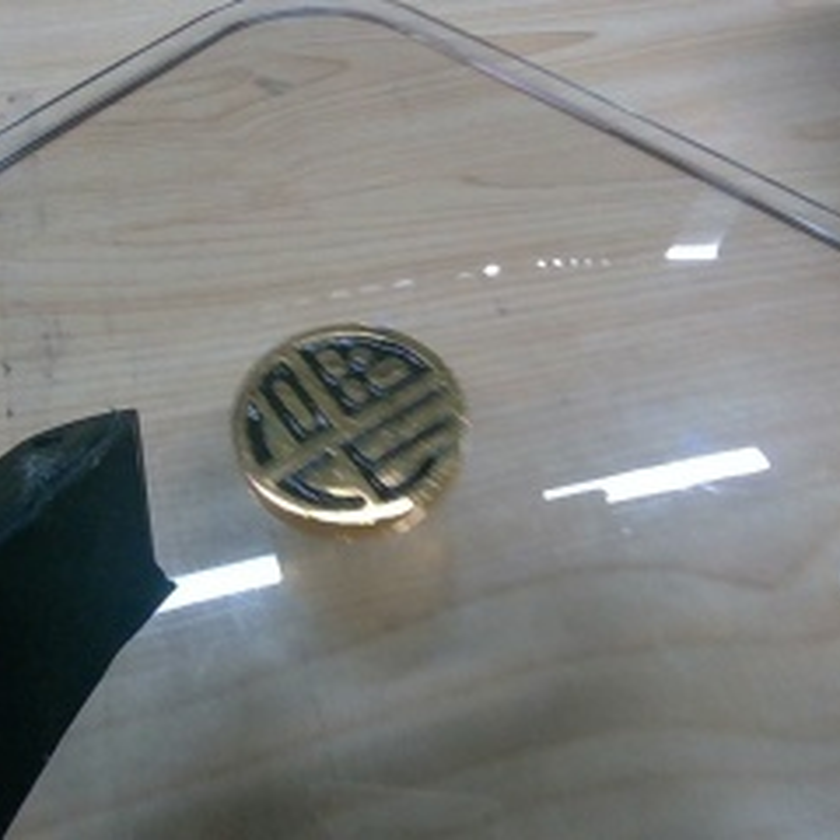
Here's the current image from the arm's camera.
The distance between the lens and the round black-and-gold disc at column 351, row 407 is 4 inches.
